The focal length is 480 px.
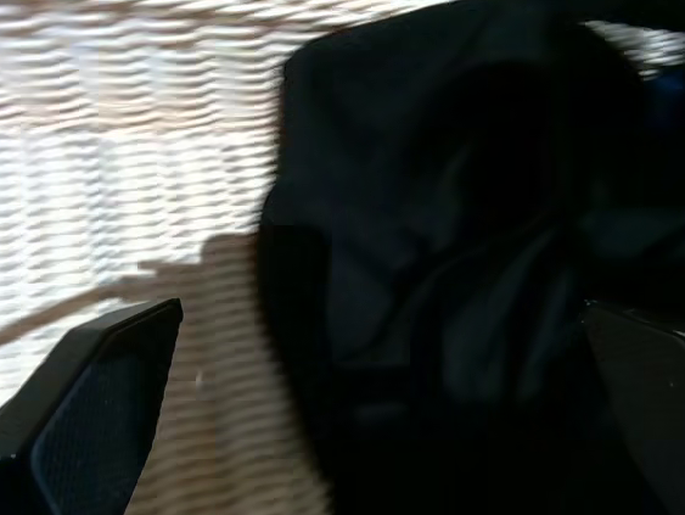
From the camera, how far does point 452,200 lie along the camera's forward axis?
0.188 meters

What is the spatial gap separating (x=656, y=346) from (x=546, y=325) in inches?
4.27

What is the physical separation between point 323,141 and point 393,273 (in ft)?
0.184

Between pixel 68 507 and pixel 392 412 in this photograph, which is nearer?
pixel 68 507

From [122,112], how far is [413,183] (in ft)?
0.350

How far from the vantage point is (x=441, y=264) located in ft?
0.602

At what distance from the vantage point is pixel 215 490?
0.161m

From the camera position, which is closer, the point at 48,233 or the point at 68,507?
the point at 68,507

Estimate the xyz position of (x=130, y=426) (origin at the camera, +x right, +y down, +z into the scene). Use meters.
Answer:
(-0.038, 0.031, 0.085)

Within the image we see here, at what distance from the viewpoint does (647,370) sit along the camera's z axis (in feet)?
0.285

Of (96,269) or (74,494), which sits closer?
(74,494)

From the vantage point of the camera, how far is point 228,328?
0.173 meters

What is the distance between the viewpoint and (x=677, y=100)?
0.217 metres

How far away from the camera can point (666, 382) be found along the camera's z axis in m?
0.082

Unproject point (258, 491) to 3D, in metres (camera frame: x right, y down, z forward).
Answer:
(-0.030, 0.082, 0.165)

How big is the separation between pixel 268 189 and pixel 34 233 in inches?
3.24

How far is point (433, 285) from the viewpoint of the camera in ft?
0.597

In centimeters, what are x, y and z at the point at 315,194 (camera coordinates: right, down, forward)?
(-1.0, -2.4, 18.0)

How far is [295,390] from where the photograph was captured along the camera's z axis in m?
0.175

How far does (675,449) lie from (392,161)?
0.129 metres

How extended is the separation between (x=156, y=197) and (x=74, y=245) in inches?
1.27
